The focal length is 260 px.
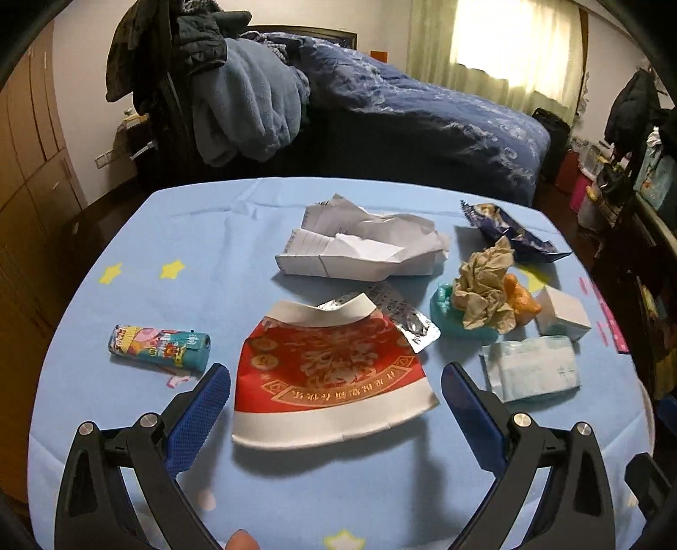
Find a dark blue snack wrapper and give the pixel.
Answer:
(508, 233)

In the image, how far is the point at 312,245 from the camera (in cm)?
17.3

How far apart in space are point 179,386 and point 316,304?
10.1cm

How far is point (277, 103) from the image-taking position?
1.635 feet

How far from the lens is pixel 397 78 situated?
0.667 m

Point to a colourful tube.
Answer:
(161,347)

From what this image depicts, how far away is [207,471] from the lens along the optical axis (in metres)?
0.095

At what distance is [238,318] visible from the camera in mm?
158

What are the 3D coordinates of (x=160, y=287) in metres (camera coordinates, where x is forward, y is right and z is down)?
(0.171, -0.136, -0.003)

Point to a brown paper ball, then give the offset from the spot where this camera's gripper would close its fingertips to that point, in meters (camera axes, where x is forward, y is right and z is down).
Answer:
(482, 292), offset (0.006, 0.089, -0.034)

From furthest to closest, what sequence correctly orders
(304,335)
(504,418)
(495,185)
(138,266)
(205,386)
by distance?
(495,185), (138,266), (304,335), (205,386), (504,418)

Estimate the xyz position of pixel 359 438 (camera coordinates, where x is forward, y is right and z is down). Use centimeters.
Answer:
(11.4, 1.3, 7.3)

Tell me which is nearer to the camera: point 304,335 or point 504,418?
point 504,418

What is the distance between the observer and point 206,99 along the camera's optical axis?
15.99 inches

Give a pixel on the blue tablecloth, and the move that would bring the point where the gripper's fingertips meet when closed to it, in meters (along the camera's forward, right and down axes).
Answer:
[212, 254], offset (0.066, -0.100, -0.065)

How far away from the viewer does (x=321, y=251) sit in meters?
0.170

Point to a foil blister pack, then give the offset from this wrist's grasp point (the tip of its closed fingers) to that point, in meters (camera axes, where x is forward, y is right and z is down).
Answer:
(406,317), offset (0.020, 0.044, -0.019)

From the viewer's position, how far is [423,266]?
16.3 centimetres

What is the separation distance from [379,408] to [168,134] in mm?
1136

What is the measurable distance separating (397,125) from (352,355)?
60.8 centimetres

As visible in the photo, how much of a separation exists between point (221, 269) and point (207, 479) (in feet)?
0.478
